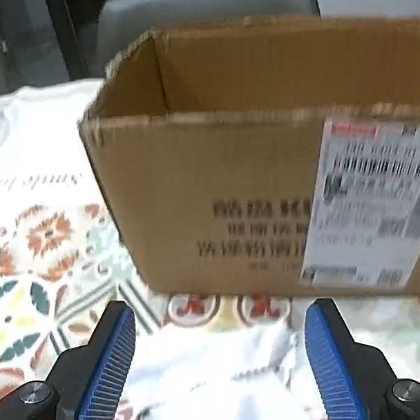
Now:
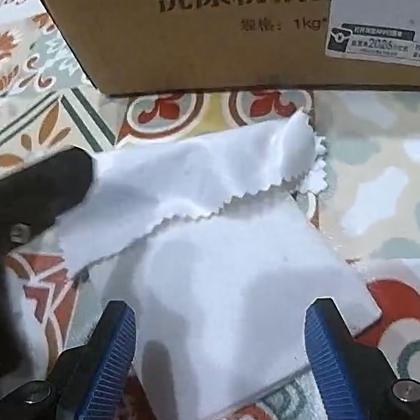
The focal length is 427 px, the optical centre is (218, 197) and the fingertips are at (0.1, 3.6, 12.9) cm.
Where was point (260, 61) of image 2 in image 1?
[258, 283]
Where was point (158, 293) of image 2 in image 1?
out of view
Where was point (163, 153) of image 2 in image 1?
[195, 342]
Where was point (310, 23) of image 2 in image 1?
[291, 266]
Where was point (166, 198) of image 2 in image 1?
[197, 371]
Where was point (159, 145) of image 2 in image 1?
[192, 334]
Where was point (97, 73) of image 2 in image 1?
[149, 277]
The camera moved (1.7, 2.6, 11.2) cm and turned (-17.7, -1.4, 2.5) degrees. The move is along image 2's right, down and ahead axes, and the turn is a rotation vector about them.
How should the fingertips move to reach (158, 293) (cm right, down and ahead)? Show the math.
Same point in image 1: out of view, so can't triangulate
Depth ≈ 14.8 cm
Right of the camera = (x - centre x) × depth / focal length = (158 - 218) × 14.8 / 427 = -2.1 cm
Down from the camera = (y - centre y) × depth / focal length = (293 - 197) × 14.8 / 427 = 3.3 cm
Offset = (right, down, depth) - fingertips = (-2.1, 3.3, 14.8) - (0.1, 3.6, 12.9) = (-2.2, -0.3, 1.9) cm
Between the fingers? no
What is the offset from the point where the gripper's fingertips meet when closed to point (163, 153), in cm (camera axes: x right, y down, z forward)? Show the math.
Same point in image 1: (195, 342)
Lens distortion: too large to triangulate
Depth ≈ 16.7 cm
Right of the camera = (x - centre x) × depth / focal length = (163 - 218) × 16.7 / 427 = -2.2 cm
Down from the camera = (y - centre y) × depth / focal length = (153 - 197) × 16.7 / 427 = -1.7 cm
Offset = (right, down, depth) - fingertips = (-2.2, -1.7, 16.7) - (0.1, 3.6, 12.9) = (-2.3, -5.3, 3.8) cm
Between the fingers? no
